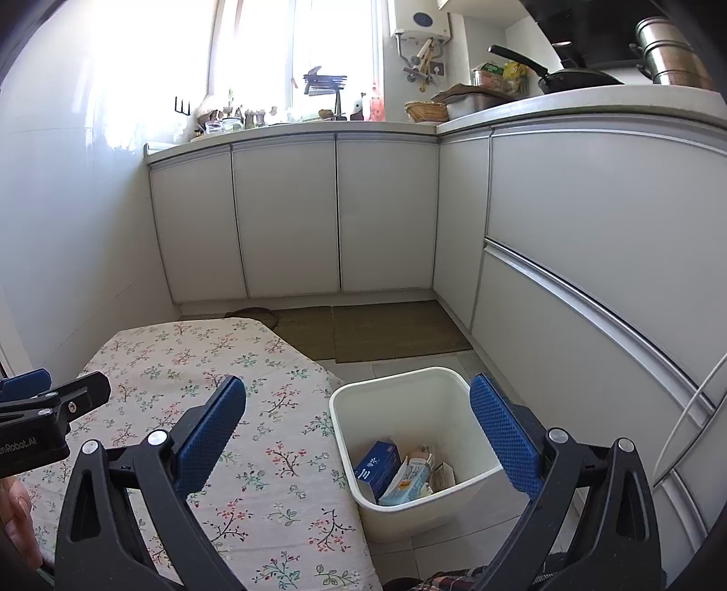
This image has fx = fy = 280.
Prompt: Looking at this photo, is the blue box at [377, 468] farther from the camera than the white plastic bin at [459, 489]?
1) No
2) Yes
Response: 2) Yes

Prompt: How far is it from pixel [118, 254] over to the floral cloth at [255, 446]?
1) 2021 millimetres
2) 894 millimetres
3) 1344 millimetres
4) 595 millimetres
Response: 2) 894 millimetres

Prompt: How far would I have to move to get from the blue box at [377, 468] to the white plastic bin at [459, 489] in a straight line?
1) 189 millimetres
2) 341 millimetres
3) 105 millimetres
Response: 1) 189 millimetres

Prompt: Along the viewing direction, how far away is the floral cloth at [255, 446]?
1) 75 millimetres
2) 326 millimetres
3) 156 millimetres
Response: 2) 326 millimetres

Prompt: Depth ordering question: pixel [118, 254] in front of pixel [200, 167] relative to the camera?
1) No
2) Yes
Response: 2) Yes

